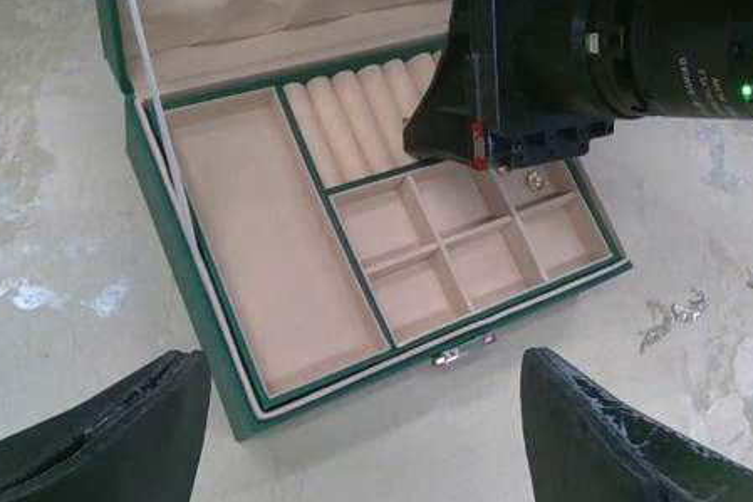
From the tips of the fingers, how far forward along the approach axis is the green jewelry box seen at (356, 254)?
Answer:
Approx. 15.3 cm
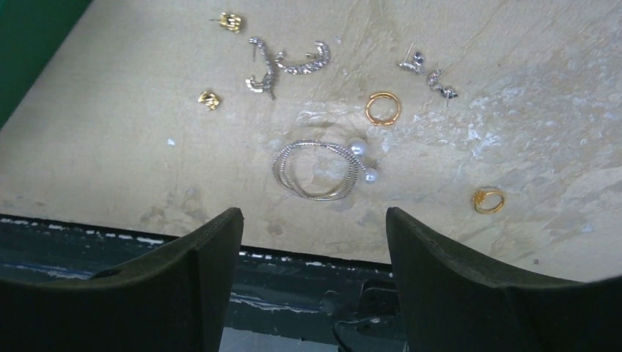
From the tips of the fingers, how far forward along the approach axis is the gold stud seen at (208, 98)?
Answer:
Approx. 9.7 cm
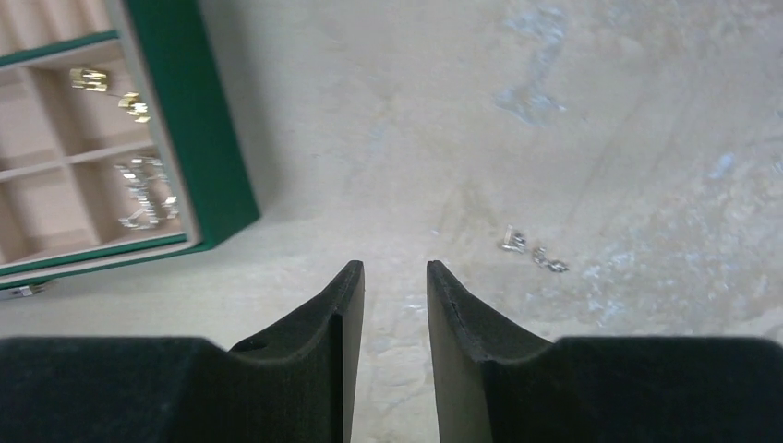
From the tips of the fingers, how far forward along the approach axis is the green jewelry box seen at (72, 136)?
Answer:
Approx. 6.3 cm
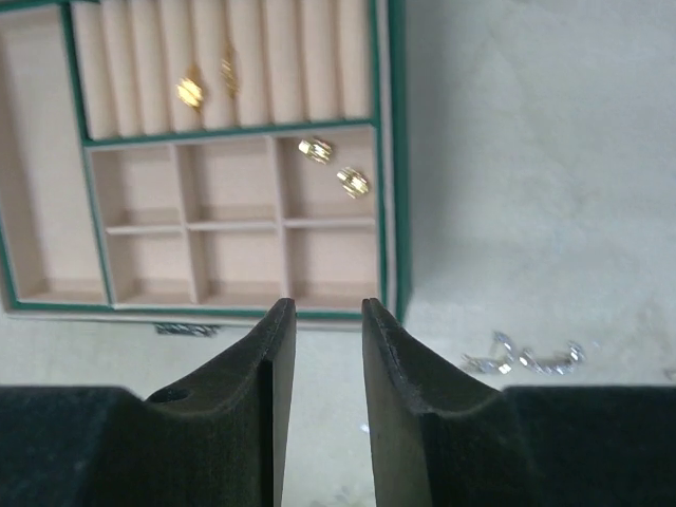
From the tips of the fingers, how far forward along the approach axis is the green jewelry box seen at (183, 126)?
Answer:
Approx. 10.1 cm
